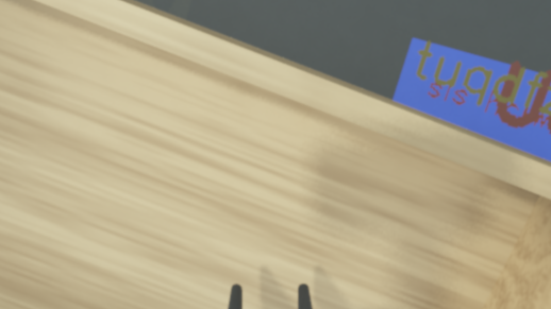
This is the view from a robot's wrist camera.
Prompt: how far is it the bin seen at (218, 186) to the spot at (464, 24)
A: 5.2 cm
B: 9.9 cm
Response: B

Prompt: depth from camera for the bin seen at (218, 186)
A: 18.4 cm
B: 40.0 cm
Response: A

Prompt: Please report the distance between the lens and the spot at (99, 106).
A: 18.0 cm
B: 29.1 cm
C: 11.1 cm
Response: A

